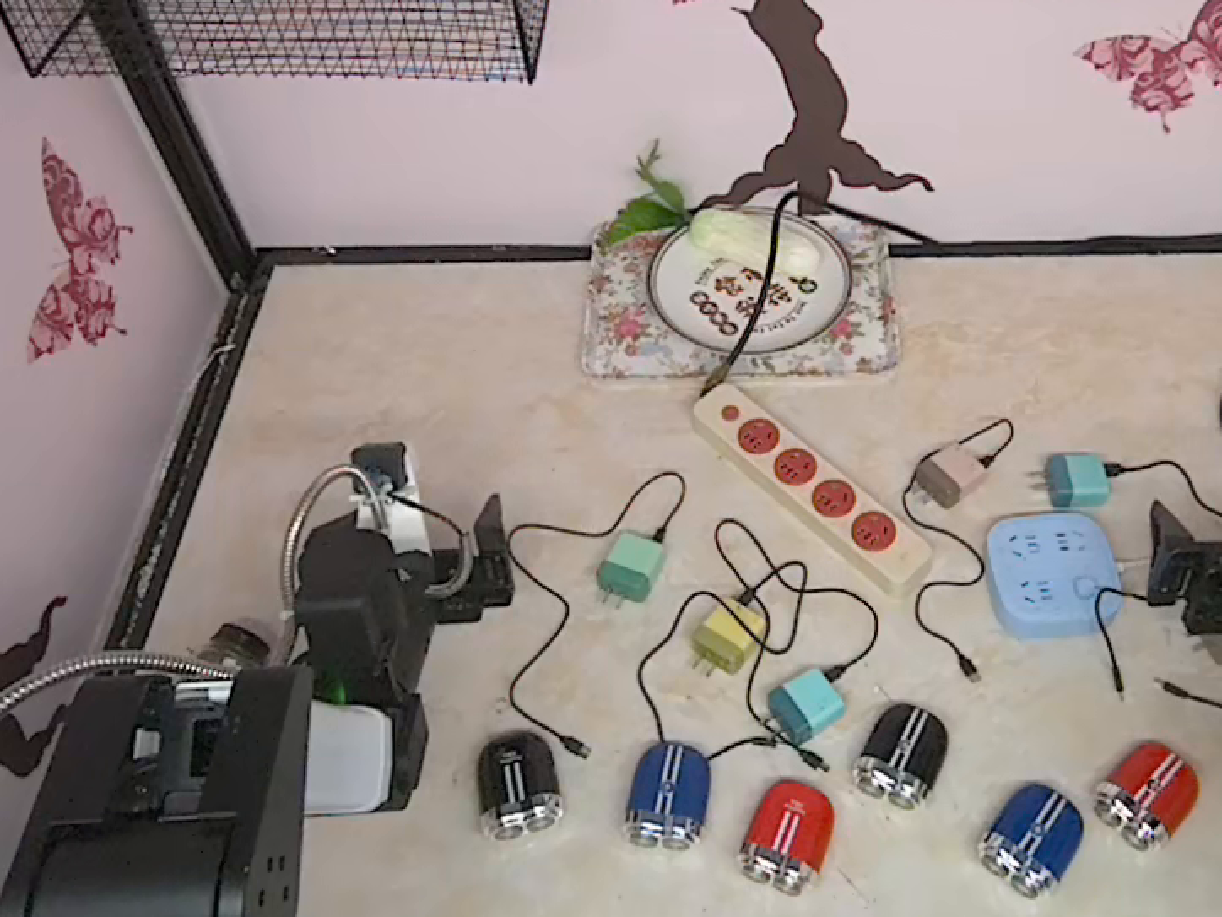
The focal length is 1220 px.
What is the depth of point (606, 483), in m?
1.055
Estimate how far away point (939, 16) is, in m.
1.085
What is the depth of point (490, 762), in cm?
87.2
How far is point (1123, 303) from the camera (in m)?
1.190
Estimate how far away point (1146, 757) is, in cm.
88.4
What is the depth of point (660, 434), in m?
1.089
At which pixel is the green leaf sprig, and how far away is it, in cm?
(664, 210), 121.1 cm
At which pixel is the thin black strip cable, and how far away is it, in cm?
(900, 242), 125.2 cm
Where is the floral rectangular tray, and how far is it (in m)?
(623, 335), 1.159 m
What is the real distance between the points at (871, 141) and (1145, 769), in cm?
63.1
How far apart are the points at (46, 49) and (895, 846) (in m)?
0.839
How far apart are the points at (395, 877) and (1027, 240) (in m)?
0.827
